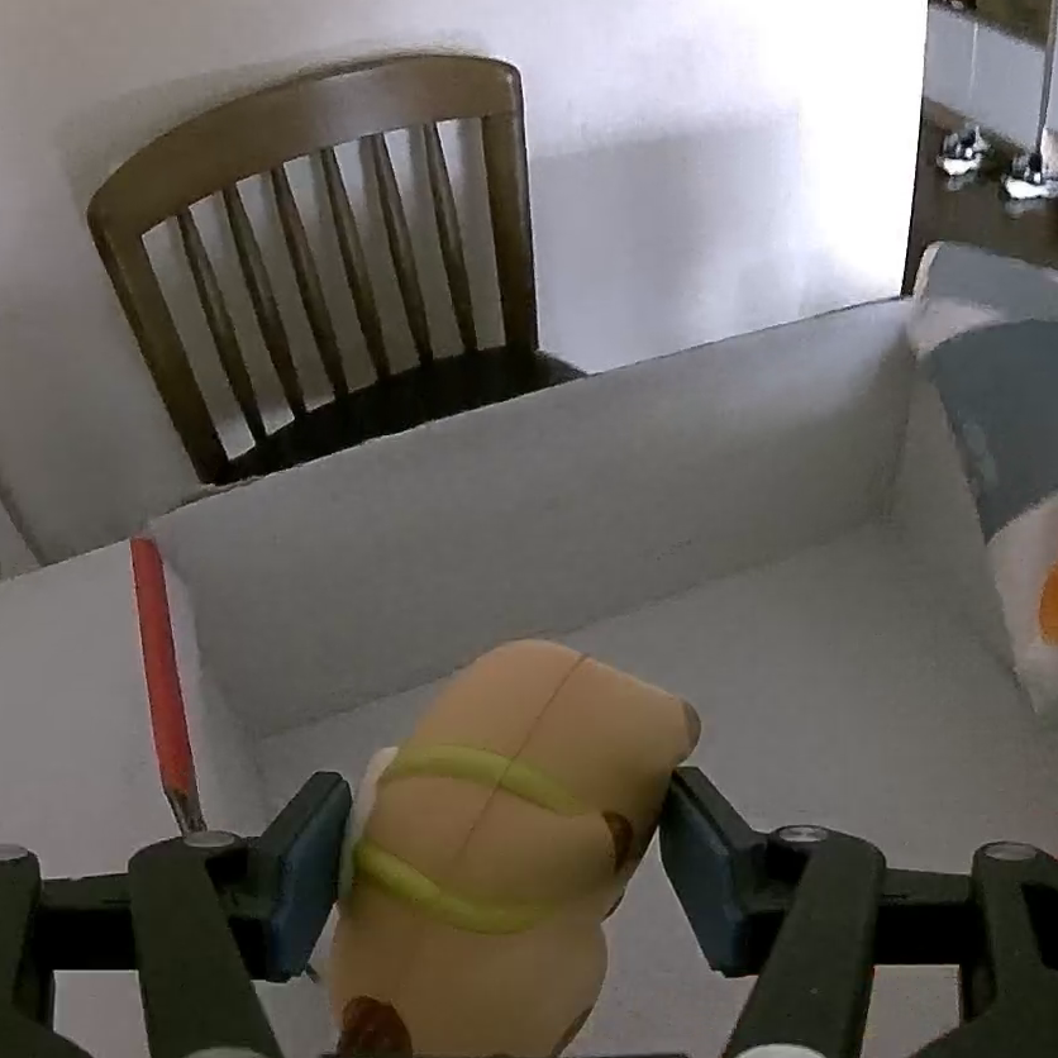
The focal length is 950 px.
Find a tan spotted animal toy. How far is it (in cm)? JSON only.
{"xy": [496, 844], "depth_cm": 10.8}
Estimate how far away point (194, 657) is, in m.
0.257
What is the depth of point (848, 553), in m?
0.369
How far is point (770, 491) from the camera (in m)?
0.342
